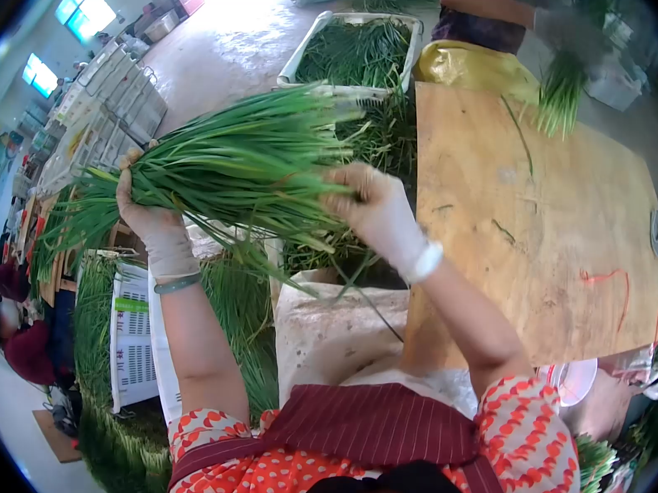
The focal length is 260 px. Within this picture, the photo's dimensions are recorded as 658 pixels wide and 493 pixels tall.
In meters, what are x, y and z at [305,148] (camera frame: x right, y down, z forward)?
(-0.029, -0.119, 0.293)

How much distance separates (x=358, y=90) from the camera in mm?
698

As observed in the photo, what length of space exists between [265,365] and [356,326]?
1.354 feet

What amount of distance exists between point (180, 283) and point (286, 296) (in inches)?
9.95

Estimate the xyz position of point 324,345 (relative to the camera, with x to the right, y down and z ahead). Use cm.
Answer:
(-0.9, 16.5, 40.4)

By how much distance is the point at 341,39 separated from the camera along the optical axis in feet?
2.743

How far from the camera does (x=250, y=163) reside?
212 millimetres

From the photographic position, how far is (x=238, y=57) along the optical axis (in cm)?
150.8

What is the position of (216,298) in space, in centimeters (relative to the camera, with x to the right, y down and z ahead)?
(-35.9, 16.7, 74.7)

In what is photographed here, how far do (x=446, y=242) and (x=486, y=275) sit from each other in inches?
3.49

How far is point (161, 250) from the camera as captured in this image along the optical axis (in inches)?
9.65

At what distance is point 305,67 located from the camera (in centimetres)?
82.3

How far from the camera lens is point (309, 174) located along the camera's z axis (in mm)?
229

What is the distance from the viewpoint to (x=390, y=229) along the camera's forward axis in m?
0.228

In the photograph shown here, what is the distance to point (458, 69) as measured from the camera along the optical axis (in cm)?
56.7
